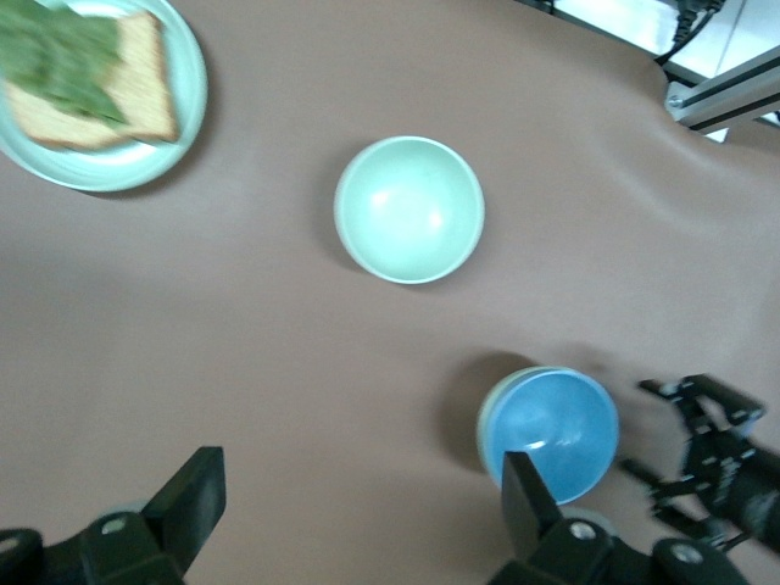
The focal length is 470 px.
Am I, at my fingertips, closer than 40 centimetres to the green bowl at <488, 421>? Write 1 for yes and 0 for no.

1

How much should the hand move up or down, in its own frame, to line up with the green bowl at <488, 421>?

down 8.0 centimetres

